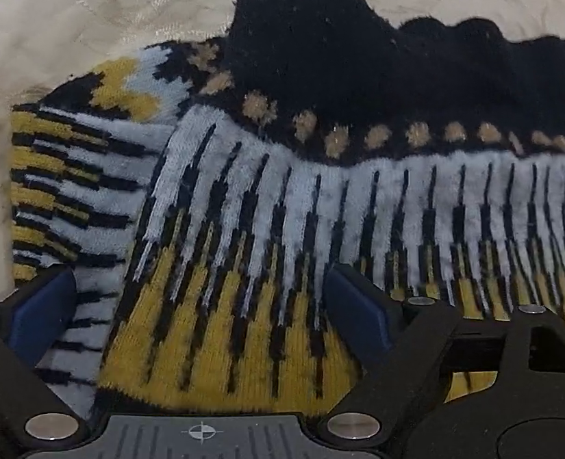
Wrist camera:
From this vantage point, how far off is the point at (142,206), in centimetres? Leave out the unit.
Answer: 14.2
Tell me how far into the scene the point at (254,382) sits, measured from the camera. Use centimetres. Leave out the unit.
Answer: 12.6
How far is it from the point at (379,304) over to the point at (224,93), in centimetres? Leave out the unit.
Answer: 8.8
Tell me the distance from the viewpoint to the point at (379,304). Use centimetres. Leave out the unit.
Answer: 11.6
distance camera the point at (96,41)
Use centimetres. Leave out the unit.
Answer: 17.7
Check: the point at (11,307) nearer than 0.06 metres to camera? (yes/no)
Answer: No.
